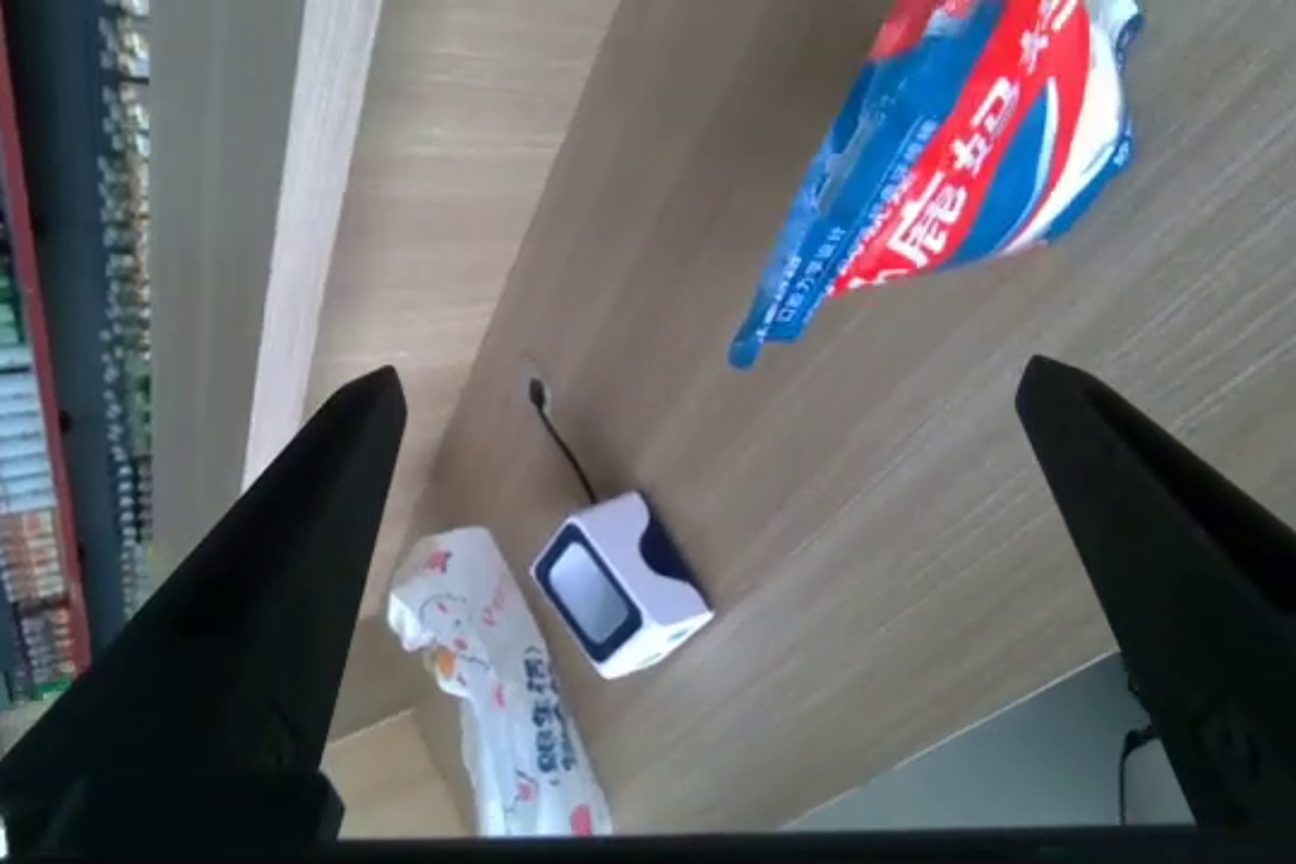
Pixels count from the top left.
Input: how wide would u say the white box scanner is
A rough figure will do. Answer in a sentence.
Output: That'd be about 10 centimetres.
Input: I'd like to know which is nearer the camera: the white translucent plastic shopping bag or the white box scanner. Answer in a sentence.
Output: The white box scanner sits closer.
